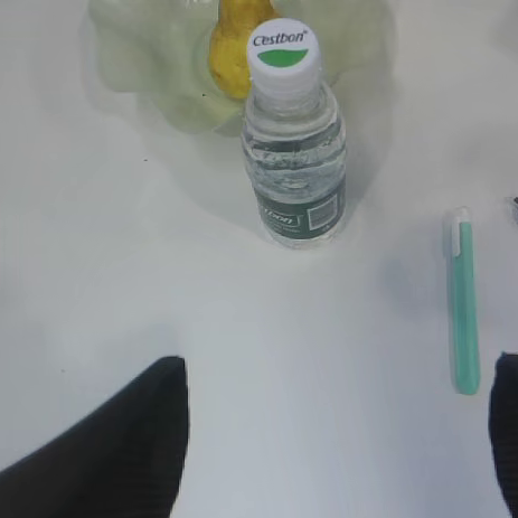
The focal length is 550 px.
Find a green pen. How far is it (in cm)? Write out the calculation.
Position in the image: (465, 340)
Endpoints: (457, 210), (467, 394)
Apparent size = √((467 − 457)² + (394 − 210)²) = 184 px
True size ≈ 13.1 cm
Depth = focal length × true size / apparent size = 550 × 13.1 / 184 = 39.2 cm
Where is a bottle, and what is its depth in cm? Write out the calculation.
Position in the image: (294, 128)
Endpoints: (242, 133), (345, 133)
Apparent size = 345 − 242 = 103 px
True size ≈ 5.4 cm
Depth = focal length × true size / apparent size = 550 × 5.4 / 103 = 28.8 cm
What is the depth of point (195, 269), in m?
0.39
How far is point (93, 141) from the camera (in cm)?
43.0
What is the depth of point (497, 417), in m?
0.11
